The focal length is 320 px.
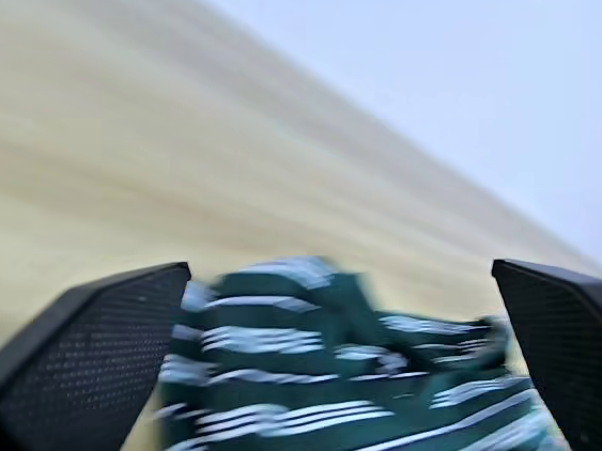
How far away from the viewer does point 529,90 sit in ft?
1.996

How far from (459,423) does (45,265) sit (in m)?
0.278

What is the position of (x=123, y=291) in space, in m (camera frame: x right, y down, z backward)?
(-0.036, 0.013, -0.066)

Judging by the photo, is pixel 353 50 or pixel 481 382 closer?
pixel 481 382

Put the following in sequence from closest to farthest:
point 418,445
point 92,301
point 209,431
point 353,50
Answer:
1. point 92,301
2. point 209,431
3. point 418,445
4. point 353,50

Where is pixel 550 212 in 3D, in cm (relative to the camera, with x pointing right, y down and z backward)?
(64.1, -3.4, -81.5)

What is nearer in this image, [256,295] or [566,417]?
[566,417]

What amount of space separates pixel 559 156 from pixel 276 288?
801 mm

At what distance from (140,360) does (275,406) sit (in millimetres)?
119

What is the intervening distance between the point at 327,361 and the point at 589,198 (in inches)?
37.24

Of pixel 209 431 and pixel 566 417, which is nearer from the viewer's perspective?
pixel 566 417

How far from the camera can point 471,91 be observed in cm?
58.7

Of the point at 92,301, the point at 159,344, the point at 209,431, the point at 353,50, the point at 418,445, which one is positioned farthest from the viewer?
the point at 353,50

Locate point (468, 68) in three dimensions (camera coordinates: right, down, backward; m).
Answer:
(0.280, -0.260, -0.557)

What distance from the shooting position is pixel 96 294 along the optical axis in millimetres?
59

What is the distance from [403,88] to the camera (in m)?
0.554

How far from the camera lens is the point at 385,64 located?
0.520 metres

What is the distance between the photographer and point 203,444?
13.8 cm

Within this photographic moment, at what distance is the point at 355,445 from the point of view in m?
0.174

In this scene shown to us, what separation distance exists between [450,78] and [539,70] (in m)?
0.178

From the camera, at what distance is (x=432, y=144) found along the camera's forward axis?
64.8 cm

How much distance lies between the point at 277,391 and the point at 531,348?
13.5 centimetres

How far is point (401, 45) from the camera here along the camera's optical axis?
50.4 centimetres
